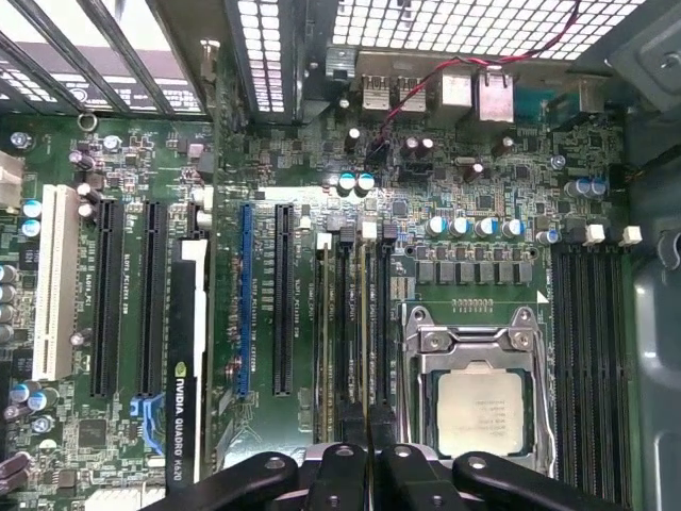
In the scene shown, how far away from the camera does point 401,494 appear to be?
9.4 cm

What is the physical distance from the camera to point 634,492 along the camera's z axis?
213 mm

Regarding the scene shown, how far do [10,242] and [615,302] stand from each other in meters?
0.301

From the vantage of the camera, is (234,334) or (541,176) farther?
(541,176)

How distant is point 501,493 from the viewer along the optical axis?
0.326ft

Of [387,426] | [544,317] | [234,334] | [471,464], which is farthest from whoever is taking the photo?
[544,317]

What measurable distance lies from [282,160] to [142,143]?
69 millimetres

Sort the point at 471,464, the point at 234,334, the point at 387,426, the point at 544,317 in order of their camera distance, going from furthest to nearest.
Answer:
the point at 544,317, the point at 234,334, the point at 387,426, the point at 471,464

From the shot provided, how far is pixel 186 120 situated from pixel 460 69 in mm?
133

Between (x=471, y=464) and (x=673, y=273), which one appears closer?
(x=471, y=464)

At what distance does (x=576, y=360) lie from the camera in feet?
0.713

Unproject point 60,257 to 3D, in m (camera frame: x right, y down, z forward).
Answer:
(-0.123, -0.002, 0.183)

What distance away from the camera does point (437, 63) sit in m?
0.190

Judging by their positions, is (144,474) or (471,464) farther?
(144,474)

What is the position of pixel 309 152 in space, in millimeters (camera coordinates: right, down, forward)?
(-16, -55, 213)

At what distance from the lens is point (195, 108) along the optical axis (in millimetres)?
199

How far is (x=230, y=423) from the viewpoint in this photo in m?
0.164

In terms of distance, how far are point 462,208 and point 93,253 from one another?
18.3 centimetres

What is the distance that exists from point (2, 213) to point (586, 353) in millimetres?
294

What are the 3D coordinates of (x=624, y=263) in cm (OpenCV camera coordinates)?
(15.2, 0.1, 22.3)

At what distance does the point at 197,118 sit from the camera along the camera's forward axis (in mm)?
206

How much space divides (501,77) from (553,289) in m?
0.110

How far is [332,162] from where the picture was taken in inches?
8.41
